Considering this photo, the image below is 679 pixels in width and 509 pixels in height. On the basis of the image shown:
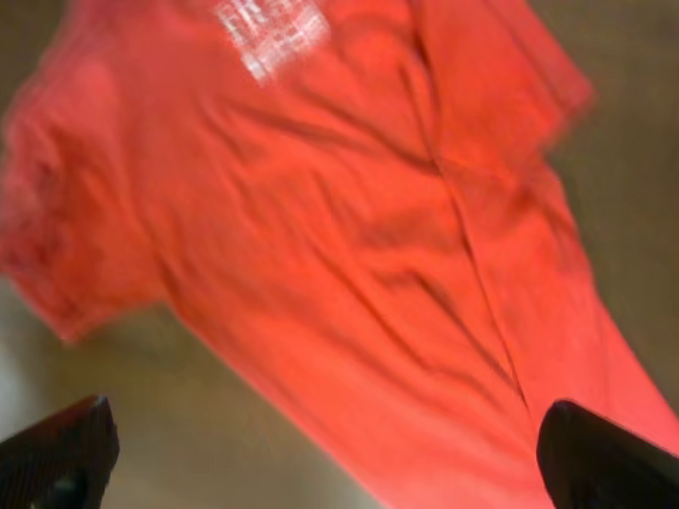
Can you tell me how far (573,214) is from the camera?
16.28 inches

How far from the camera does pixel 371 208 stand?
40.6cm

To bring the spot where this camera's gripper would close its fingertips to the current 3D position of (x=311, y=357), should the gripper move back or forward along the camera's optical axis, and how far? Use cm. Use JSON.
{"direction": "forward", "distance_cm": 30.5}

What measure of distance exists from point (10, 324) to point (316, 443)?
0.949 ft

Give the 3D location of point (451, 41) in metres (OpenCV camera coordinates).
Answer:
(0.099, -0.188, 0.406)

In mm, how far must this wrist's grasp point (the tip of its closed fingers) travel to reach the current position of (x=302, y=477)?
344

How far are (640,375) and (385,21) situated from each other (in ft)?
1.27

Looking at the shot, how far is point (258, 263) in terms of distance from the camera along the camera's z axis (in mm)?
403

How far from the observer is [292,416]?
399 millimetres

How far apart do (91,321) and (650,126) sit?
529mm

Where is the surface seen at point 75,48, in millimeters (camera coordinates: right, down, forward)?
(-240, -187, 406)

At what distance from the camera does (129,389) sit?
1.298 ft

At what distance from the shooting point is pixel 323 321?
0.40 m

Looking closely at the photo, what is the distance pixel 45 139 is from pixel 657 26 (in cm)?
56.2

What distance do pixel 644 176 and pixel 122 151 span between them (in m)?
0.47

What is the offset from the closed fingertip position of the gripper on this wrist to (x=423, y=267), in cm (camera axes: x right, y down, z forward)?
(7.6, -2.3, 31.1)

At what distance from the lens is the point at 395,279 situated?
406 mm

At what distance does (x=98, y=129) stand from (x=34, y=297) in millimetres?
160

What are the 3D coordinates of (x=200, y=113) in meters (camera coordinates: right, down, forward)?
(-0.126, -0.127, 0.408)

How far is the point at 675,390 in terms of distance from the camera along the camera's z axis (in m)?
0.41

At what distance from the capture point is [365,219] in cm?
40.6

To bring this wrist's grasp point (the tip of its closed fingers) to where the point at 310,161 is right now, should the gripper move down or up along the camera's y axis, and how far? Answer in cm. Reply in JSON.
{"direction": "up", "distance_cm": 11.6}
